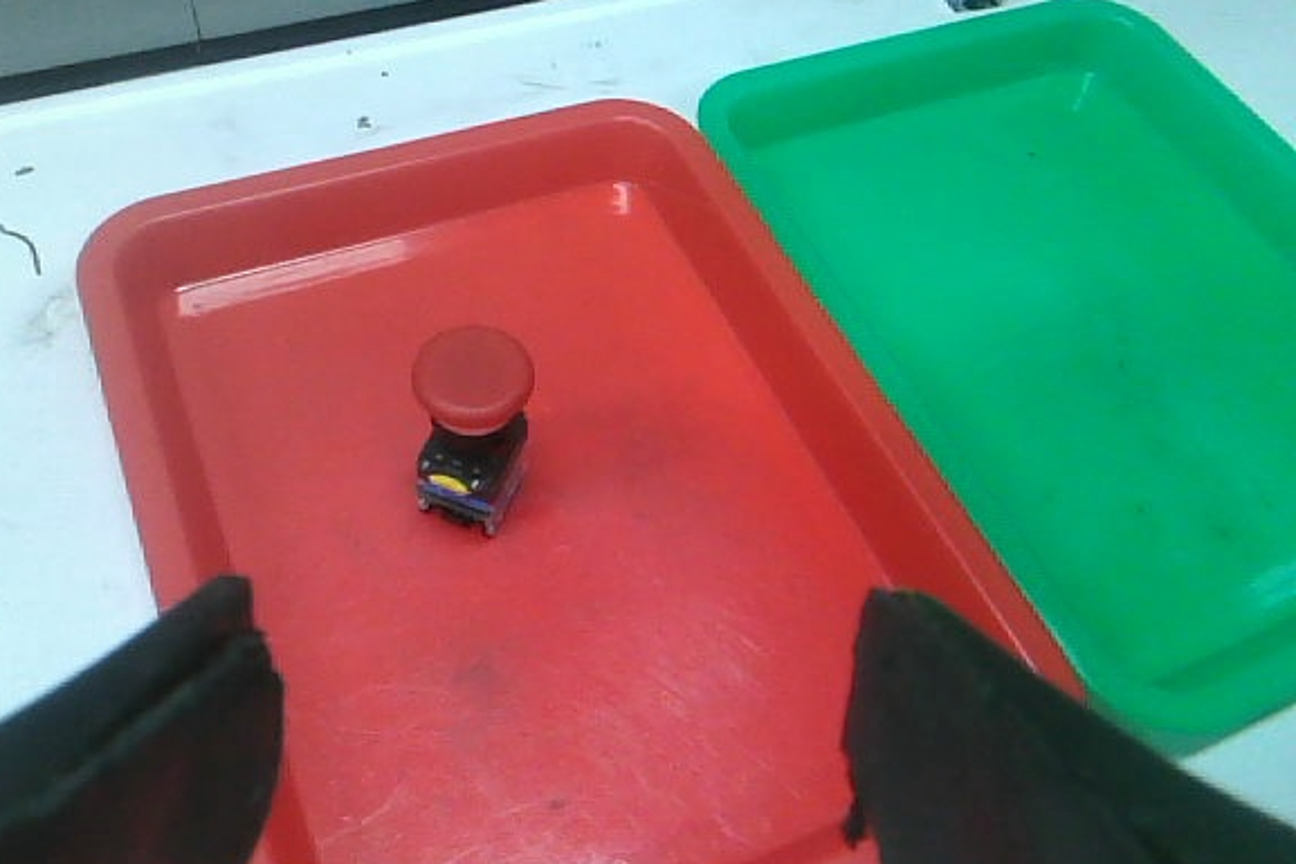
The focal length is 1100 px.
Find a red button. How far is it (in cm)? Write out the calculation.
Position in the image: (470, 369)
Opposite edges: (412, 380), (533, 380)
Size in pixels = 533 - 412 = 121 px
Real size ≈ 3.7 cm
Depth = focal length * real size / size in pixels = 1100 * 3.7 / 121 = 33.6 cm
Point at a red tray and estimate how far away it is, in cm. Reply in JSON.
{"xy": [564, 773], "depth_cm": 34.7}
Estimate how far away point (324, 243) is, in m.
0.462
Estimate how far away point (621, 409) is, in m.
0.431
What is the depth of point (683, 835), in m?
0.339
